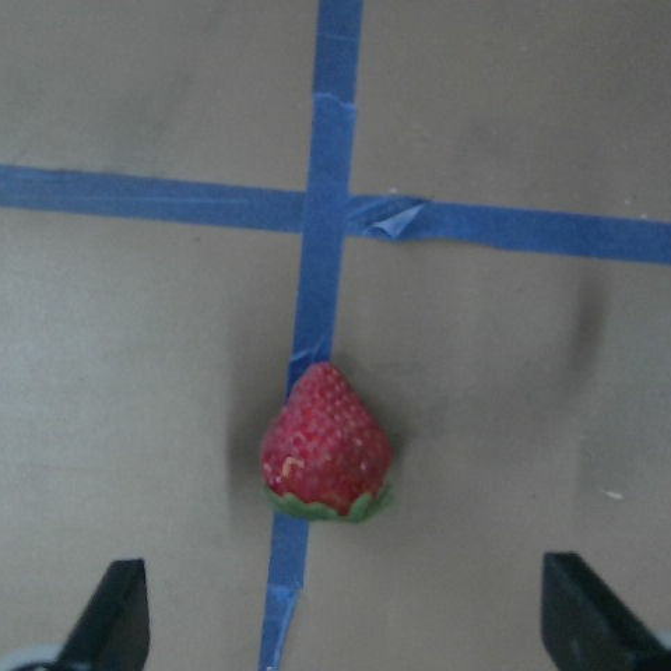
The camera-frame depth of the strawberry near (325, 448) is 14.3 centimeters.
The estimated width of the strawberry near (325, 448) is 2.9 centimeters.
